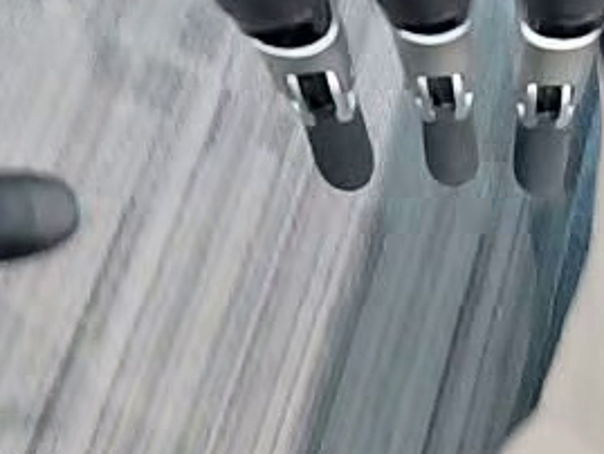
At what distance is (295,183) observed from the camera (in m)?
0.66

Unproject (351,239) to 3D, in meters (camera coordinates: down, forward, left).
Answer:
(0.012, 0.663, -0.048)

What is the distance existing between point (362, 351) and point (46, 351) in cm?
25.4

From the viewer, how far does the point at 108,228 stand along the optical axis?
618 mm

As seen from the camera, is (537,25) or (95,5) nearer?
(537,25)

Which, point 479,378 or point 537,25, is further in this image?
point 479,378

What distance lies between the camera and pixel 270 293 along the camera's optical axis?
640 mm

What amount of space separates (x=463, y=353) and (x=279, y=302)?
0.623 feet

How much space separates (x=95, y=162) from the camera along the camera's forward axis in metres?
0.62

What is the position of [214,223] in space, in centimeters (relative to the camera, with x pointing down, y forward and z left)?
(-0.3, 63.6, 7.2)

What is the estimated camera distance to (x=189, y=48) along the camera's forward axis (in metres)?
0.65

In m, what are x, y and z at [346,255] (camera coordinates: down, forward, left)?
(0.027, 0.659, -0.044)

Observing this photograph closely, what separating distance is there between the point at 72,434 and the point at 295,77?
52.3 centimetres

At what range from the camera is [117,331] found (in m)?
0.61

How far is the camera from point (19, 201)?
56.6cm

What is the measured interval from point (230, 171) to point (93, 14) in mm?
170

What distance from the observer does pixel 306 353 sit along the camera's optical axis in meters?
0.64

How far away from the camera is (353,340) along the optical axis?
25.59 inches

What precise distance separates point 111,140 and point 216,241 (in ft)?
0.39
